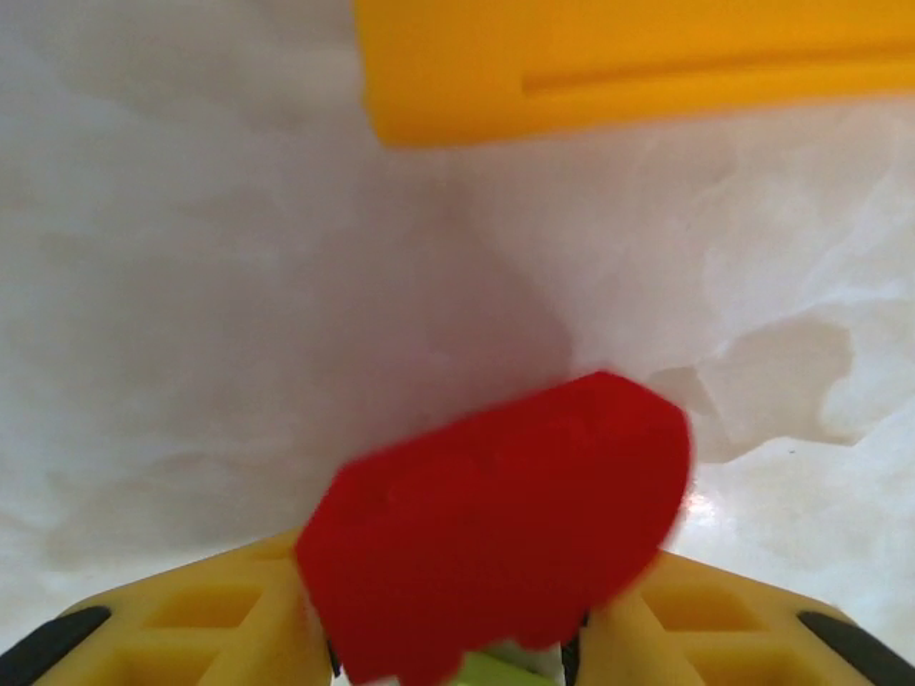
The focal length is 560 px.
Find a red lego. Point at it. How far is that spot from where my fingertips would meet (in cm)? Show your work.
Where the fingertips would meet: at (452, 553), depth ≈ 9.4 cm
Red lego: at (475, 535), depth ≈ 6.7 cm
Forward = object depth − fingertip depth = 6.7 − 9.4 = -2.7 cm
Right of the fingertips ≈ 0.2 cm
Down from the fingertips ≈ -1.2 cm
Total distance = √(forward² + right² + down²) = √((-2.7)² + 0.2² + (-1.2)²) = 3.0 cm
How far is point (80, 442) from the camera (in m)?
0.09
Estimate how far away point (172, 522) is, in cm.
9.9
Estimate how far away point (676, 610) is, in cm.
7.1
